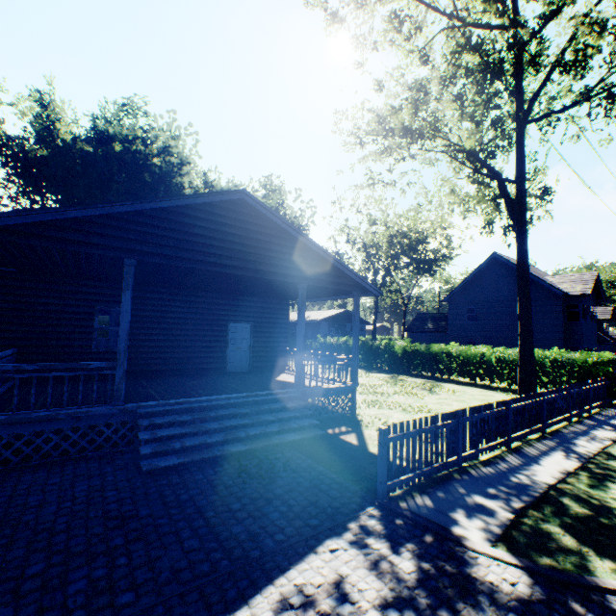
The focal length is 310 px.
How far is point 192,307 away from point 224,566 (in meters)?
10.4

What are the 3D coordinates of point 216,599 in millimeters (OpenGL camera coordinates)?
(-993, -3144, -3326)

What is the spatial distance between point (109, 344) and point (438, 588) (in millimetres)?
21393

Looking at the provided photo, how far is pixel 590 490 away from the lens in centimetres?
588

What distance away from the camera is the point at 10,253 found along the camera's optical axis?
283 inches

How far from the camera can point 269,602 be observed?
3.30m

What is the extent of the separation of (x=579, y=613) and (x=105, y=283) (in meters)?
13.6

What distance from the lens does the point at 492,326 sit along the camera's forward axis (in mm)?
30234

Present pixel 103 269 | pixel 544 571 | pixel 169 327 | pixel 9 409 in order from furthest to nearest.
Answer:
pixel 169 327
pixel 103 269
pixel 9 409
pixel 544 571

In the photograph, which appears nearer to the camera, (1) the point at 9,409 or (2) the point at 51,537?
(2) the point at 51,537

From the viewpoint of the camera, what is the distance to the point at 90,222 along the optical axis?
6.88 meters

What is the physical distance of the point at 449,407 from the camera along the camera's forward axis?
41.8ft

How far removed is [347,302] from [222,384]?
7040 centimetres

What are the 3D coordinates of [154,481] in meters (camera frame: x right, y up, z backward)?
(-2.89, -3.27, -5.80)

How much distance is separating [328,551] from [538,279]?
101 feet

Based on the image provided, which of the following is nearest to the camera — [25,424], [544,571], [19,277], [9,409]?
[544,571]

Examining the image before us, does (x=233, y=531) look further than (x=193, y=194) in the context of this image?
No

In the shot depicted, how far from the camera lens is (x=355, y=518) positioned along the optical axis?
4887 mm

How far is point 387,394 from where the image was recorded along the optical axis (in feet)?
49.6

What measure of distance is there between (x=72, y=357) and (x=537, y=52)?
857 inches

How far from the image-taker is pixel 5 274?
966 centimetres

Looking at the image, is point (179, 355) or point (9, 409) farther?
point (179, 355)

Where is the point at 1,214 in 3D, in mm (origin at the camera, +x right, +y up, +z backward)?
(-5571, 1706, -5598)
